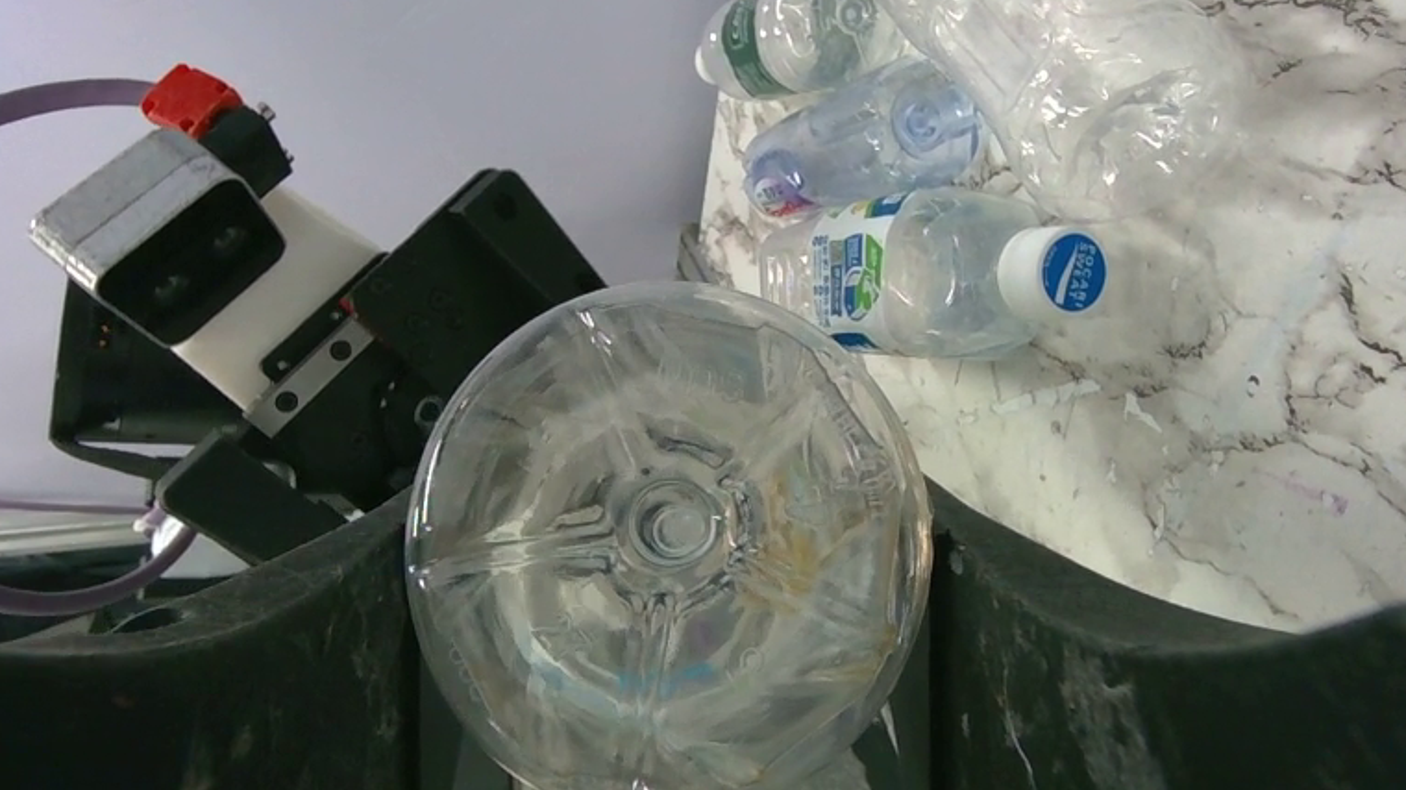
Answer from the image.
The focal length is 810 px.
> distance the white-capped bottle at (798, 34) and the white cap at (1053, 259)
207 mm.
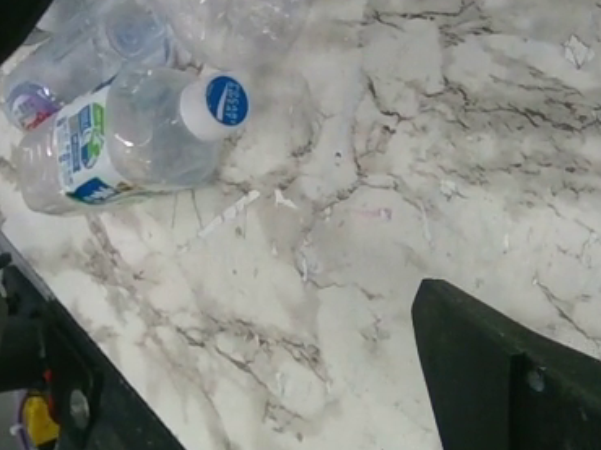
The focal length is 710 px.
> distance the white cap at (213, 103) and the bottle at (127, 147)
55 mm.
